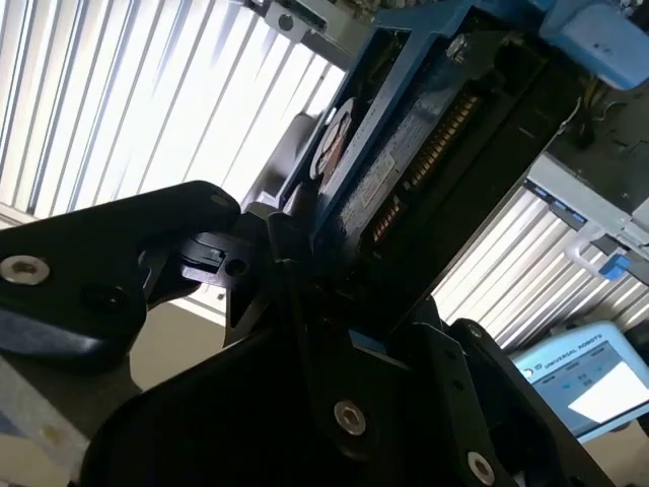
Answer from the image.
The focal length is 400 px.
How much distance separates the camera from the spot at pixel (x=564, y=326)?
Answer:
52.4cm.
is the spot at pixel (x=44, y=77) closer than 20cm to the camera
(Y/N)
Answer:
N.
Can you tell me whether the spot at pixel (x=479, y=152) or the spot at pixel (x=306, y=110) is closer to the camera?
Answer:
The spot at pixel (x=479, y=152).
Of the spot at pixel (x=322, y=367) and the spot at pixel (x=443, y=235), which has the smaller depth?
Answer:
The spot at pixel (x=322, y=367).
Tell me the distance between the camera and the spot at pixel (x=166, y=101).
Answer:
40.3cm.
